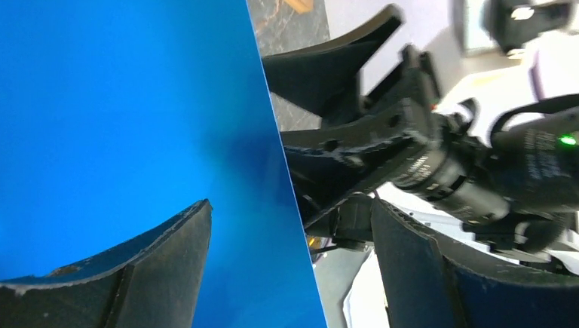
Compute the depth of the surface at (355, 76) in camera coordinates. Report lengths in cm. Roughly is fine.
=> That's 24 centimetres.
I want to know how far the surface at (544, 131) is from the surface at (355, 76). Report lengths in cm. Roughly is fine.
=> The distance is about 12 centimetres.
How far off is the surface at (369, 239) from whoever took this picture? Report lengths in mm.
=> Maybe 492 millimetres.
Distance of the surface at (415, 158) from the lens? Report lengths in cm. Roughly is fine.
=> The depth is 15 centimetres.
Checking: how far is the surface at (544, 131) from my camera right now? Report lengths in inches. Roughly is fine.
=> I'd say 7 inches.
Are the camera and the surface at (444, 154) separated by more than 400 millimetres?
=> no
